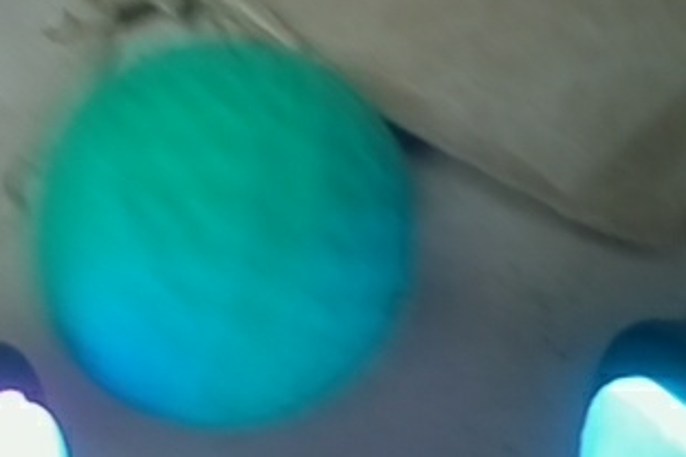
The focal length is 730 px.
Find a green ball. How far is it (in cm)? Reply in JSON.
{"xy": [223, 233], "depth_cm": 6.2}
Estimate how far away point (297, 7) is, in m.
0.096
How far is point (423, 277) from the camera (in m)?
0.095
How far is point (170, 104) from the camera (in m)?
0.066
